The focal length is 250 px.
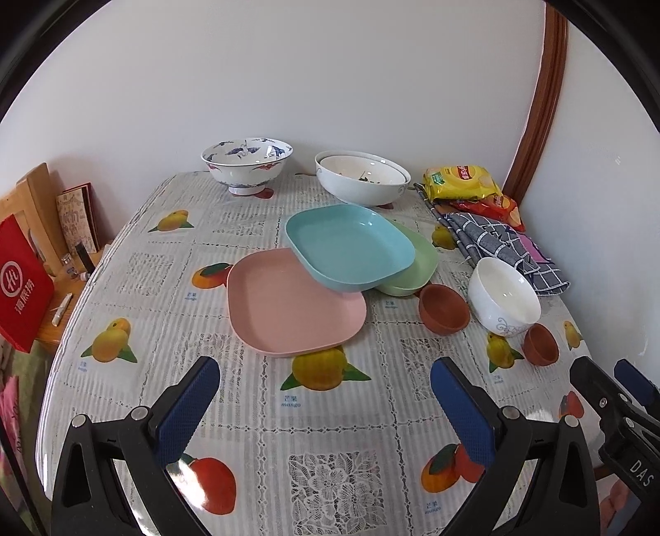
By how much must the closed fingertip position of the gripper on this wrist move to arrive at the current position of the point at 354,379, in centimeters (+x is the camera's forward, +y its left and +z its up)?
(10.8, -2.9, -5.6)

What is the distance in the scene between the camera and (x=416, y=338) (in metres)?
0.281

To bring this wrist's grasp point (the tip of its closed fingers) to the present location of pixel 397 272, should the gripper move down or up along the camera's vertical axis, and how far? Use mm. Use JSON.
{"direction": "up", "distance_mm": 50}

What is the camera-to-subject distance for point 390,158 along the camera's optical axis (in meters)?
0.566

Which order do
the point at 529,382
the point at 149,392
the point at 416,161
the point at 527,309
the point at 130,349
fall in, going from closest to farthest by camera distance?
the point at 149,392, the point at 130,349, the point at 529,382, the point at 527,309, the point at 416,161

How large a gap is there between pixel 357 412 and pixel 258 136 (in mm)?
569

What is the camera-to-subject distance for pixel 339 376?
0.238 meters

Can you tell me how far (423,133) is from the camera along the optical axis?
0.519 m

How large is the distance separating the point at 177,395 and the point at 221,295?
225mm

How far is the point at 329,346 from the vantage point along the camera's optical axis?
235 millimetres

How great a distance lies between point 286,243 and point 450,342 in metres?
0.261

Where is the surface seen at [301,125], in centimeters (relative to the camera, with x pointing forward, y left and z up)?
(48.9, 5.4, 36.5)

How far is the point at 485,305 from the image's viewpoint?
268 mm

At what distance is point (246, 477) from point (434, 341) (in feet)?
0.816

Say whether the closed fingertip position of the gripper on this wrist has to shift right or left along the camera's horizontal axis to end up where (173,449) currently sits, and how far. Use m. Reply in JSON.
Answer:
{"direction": "left", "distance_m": 0.050}

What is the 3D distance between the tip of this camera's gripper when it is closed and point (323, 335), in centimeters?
13.1

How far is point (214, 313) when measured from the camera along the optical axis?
267 millimetres

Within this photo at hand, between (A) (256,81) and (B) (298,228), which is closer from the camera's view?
(B) (298,228)

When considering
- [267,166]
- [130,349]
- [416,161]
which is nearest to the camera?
[130,349]

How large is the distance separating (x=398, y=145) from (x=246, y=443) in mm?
652

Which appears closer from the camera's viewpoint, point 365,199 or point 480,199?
point 365,199

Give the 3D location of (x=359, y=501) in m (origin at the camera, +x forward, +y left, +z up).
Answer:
(0.154, -0.028, -0.179)

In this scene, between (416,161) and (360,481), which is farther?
(416,161)

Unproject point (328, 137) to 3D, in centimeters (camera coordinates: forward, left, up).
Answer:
(51.9, -0.7, 34.6)

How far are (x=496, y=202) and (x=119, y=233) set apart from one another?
814mm

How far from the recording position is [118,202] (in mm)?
523

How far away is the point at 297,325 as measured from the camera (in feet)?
0.874
